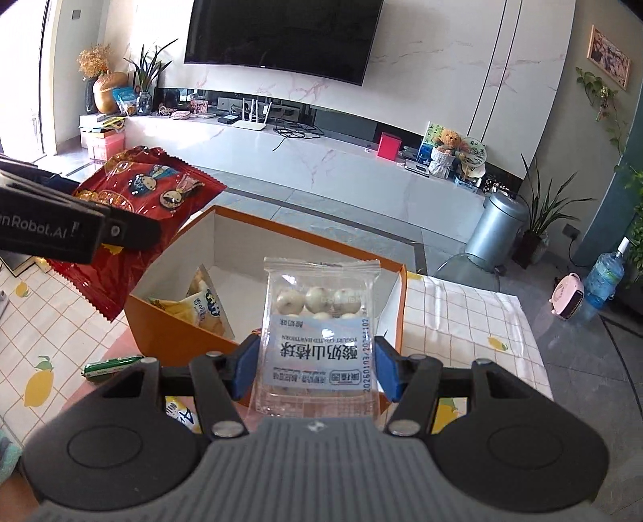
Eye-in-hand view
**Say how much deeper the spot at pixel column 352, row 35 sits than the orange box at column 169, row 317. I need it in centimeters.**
Around 102 centimeters

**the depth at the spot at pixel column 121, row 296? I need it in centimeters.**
Around 14 centimeters

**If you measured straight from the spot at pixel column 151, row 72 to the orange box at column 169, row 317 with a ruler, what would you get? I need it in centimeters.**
Around 223 centimeters

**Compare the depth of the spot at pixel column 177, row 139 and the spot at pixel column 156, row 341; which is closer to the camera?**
The spot at pixel column 156, row 341

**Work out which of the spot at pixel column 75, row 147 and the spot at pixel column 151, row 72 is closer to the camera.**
The spot at pixel column 151, row 72

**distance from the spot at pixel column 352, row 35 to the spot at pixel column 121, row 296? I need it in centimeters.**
Around 176 centimeters

